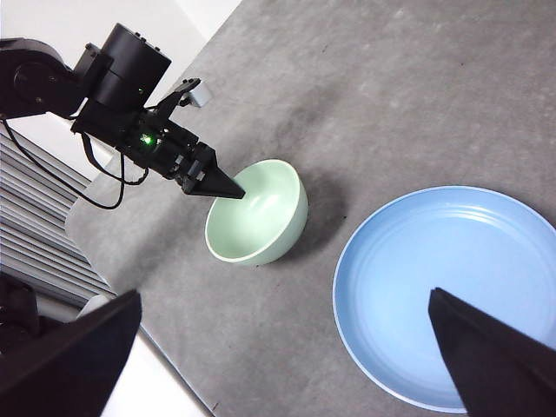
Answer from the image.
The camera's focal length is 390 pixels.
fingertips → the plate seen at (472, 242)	0.301 metres.
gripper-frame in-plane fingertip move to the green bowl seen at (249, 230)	Left by 0.044 metres, down by 0.133 metres.
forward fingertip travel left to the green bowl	0.343 metres.
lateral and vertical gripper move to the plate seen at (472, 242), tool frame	Right by 0.175 metres, down by 0.092 metres.
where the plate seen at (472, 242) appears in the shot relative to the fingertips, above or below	Above.
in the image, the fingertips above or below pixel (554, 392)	Above.
